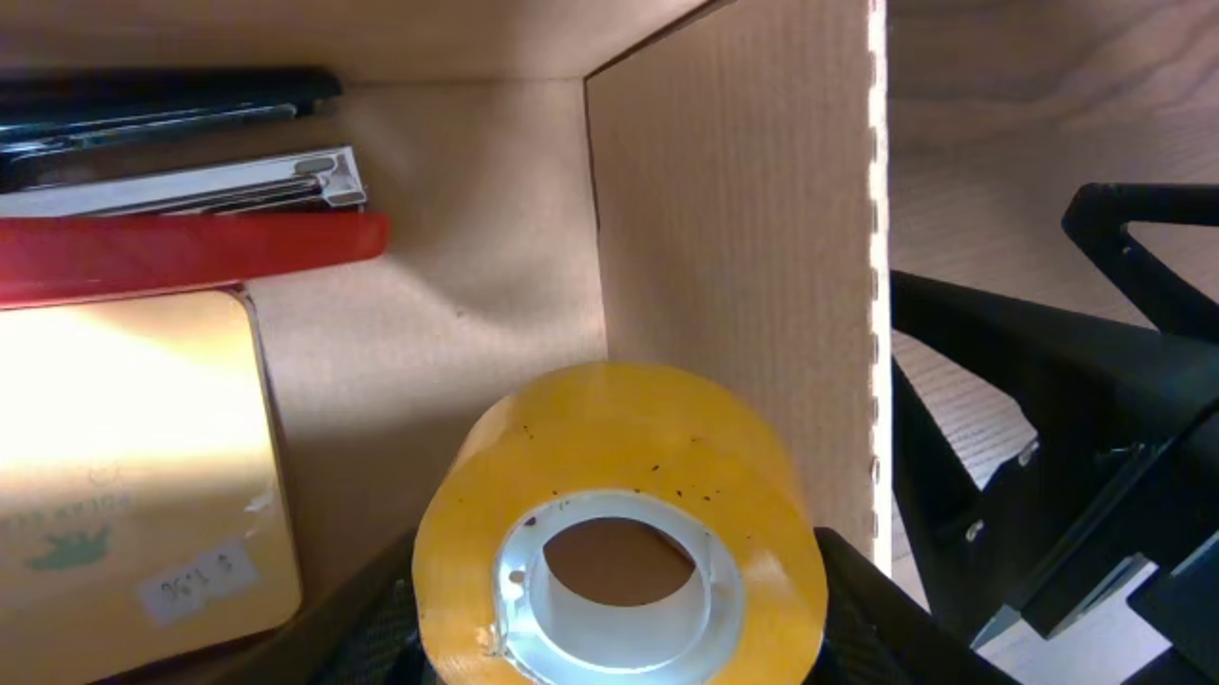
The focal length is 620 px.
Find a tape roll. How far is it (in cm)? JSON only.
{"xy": [619, 440], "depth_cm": 7.2}
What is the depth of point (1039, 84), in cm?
25.3
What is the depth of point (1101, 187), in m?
0.174
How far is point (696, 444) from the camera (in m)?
0.072
